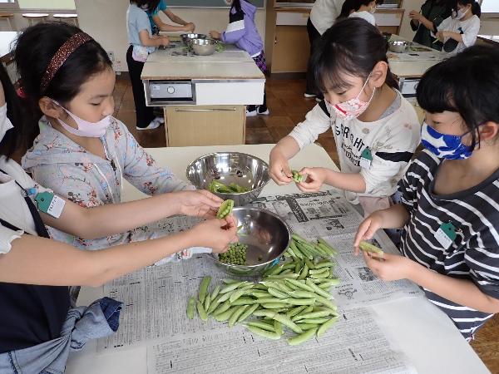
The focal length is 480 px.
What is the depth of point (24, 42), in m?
0.932
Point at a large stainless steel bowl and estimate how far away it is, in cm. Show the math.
Location: (230, 174)
Endpoints: (187, 167), (269, 179)
Size in pixels = √((269 - 187)² + (179 - 167)²) = 83 px
Physical size ≈ 23.7 cm
Distance = focal length × physical size / size in pixels = 480 × 23.7 / 83 = 137.1 cm
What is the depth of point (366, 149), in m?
1.210
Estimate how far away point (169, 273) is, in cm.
102.4
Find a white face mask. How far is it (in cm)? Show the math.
Location: (86, 125)
Endpoints: (57, 119), (105, 130)
Size in pixels = √((105 - 57)² + (130 - 119)²) = 49 px
Physical size ≈ 10.4 cm
Distance = focal length × physical size / size in pixels = 480 × 10.4 / 49 = 101.9 cm
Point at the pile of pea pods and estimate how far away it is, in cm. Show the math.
Location: (279, 295)
Endpoints: (189, 317), (338, 280)
Size in pixels = √((338 - 189)² + (317 - 280)²) = 154 px
Physical size ≈ 30.3 cm
Distance = focal length × physical size / size in pixels = 480 × 30.3 / 154 = 94.4 cm
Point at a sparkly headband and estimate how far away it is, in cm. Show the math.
Location: (62, 57)
Endpoints: (40, 91), (83, 32)
Size in pixels = √((83 - 40)² + (91 - 32)²) = 73 px
Physical size ≈ 14.0 cm
Distance = focal length × physical size / size in pixels = 480 × 14.0 / 73 = 92.1 cm
